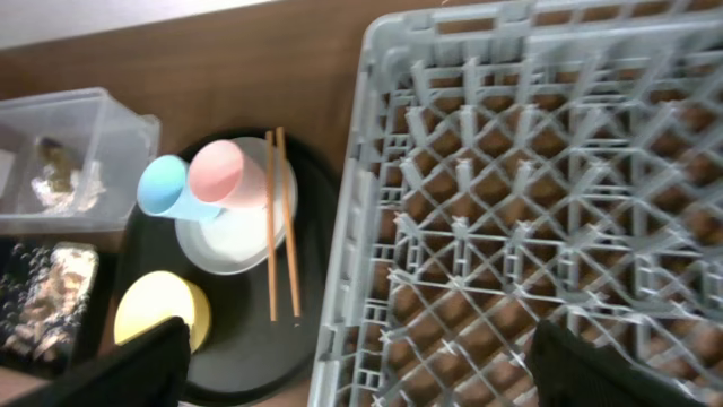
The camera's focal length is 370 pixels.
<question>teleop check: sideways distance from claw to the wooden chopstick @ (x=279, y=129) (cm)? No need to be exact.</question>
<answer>Left 11 centimeters</answer>
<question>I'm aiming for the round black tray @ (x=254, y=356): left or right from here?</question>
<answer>Left</answer>
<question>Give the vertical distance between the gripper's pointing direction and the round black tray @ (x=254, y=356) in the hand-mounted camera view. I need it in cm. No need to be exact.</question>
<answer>Down 28 centimeters</answer>
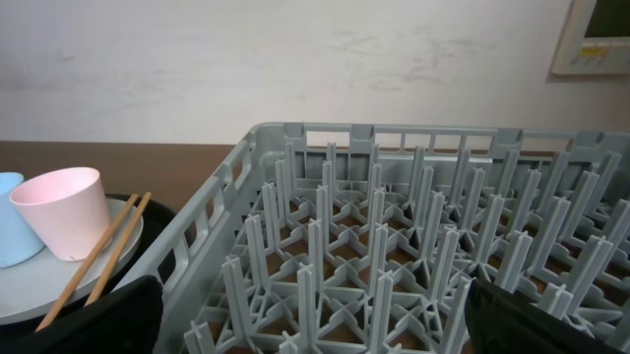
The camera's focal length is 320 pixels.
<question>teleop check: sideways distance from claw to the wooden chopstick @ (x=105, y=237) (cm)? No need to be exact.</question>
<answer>Left 22 centimeters</answer>
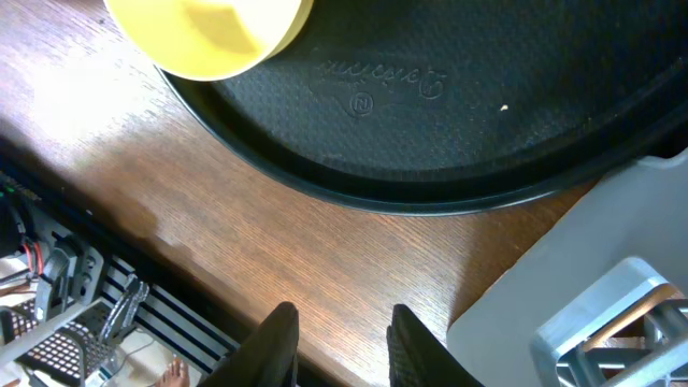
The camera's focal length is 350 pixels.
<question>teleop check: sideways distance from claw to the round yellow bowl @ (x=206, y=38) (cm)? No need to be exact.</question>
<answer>Left 8 centimeters</answer>
